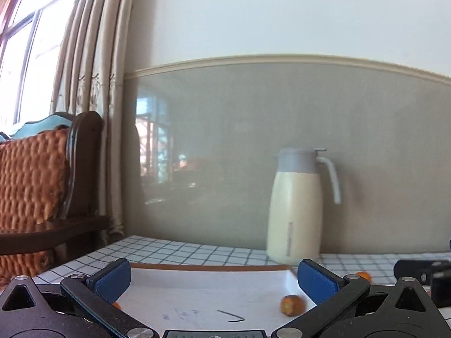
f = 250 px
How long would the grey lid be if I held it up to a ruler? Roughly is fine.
About 4 inches.
